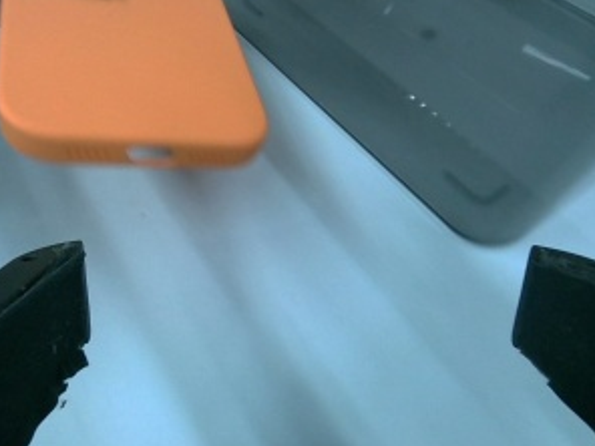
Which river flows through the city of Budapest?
The Danube
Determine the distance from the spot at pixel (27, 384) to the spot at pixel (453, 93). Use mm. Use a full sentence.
A string stretched from the spot at pixel (27, 384) to the spot at pixel (453, 93) would measure 221 millimetres.
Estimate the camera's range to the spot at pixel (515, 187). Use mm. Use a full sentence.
The spot at pixel (515, 187) has a depth from the camera of 199 millimetres.
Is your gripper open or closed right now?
My gripper is open, with its two fingers wide apart.
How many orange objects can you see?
I can see one orange object.
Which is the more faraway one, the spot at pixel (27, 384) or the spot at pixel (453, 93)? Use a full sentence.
For the spot at pixel (27, 384) versus the spot at pixel (453, 93), the deeper object is the spot at pixel (453, 93).
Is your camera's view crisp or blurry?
It's rather blurry, with the objects on the surface looking soft and out of focus.
